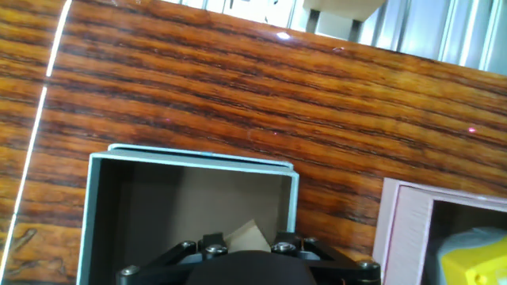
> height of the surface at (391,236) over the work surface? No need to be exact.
about 3 centimetres
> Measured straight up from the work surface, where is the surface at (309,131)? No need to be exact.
about 0 centimetres
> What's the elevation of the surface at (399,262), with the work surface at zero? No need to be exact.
about 5 centimetres
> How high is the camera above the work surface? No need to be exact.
about 32 centimetres
